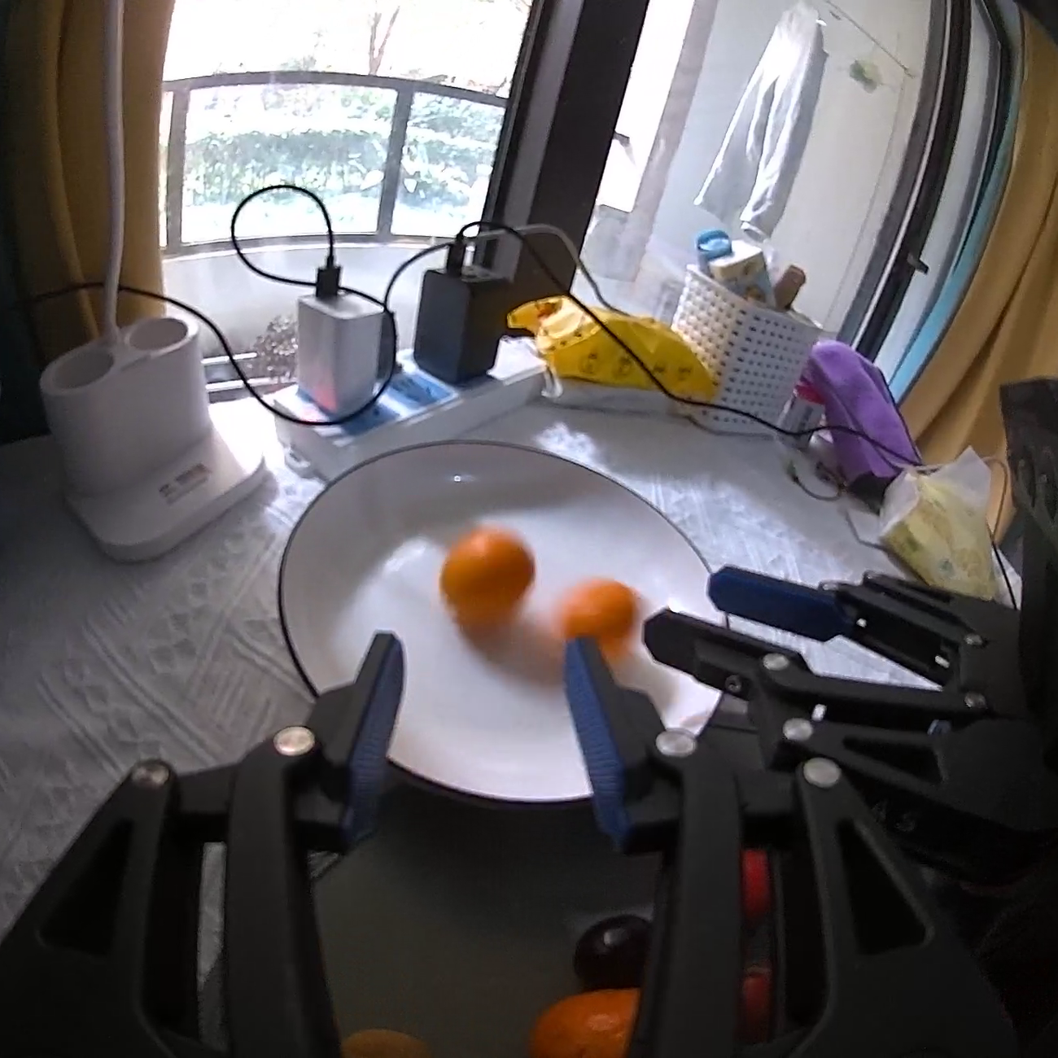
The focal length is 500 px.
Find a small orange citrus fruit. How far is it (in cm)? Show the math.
Location: (486, 574)
Edges: (459, 623), (509, 532)
Span in the image = sqrt((509 - 459)^2 + (623 - 532)^2) = 104 px
True span: about 4.0 cm
Distance = focal length * true span / span in the image = 500 * 4.0 / 104 = 19.2 cm
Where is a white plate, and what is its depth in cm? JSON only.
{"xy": [482, 718], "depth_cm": 16.5}
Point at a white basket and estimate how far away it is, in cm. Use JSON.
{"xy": [753, 347], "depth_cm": 31.9}
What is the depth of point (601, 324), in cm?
27.9
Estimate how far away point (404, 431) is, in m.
0.258
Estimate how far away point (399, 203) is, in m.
1.509
